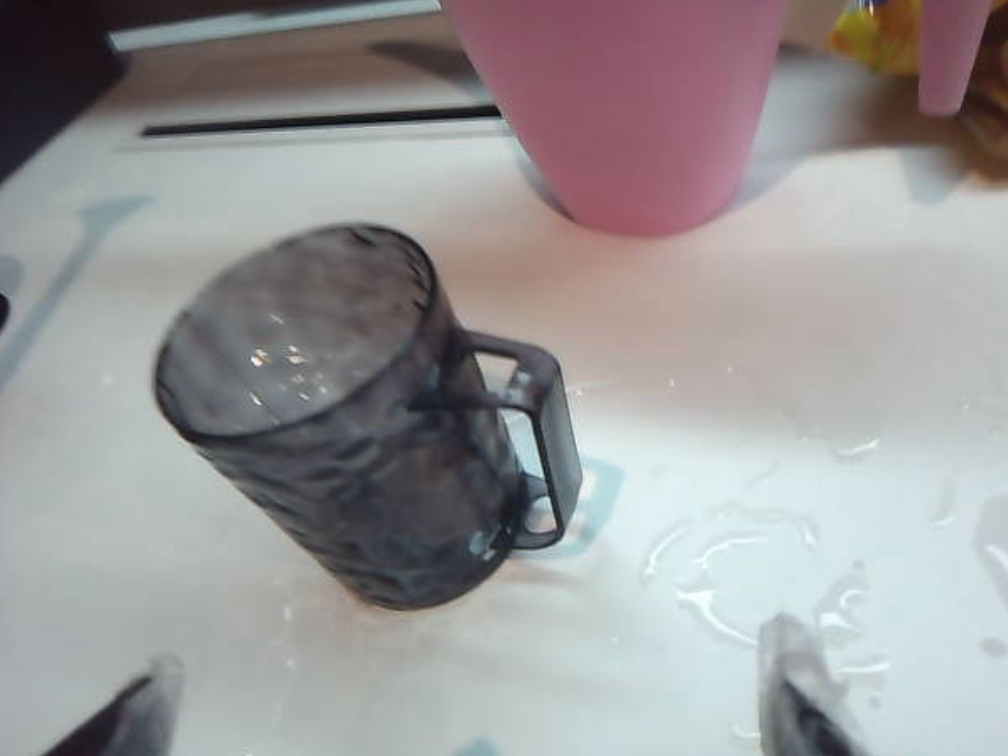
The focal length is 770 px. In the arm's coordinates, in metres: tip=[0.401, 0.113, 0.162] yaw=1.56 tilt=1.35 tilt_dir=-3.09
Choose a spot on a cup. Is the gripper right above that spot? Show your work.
Cup: pixel (340, 429)
Spot straight below the gripper: below the image
Offset right in the image ≈ -0.047 m
Offset up in the image ≈ 0.076 m
Image right, in the arm's axes = (cos(yaw), sin(yaw)) = (cos(1.56), sin(1.56)) = (0.011, 1.000)
Image up, in the arm's axes = (-sin(yaw), cos(yaw)) = (-1.000, 0.011)
Move = offset right × image right + offset up × image up = -0.047 × (0.011, 1.000) + 0.076 × (-1.000, 0.011) = (-0.077, -0.046) m
New position = tip + move = (0.401, 0.113) + (-0.077, -0.046) = (0.324, 0.067) m
Distance to move = √((-0.077)² + (-0.046)²) = 0.090 m
Lined up (within 0.02 m)? 0.090 ≥ 0.02, so no
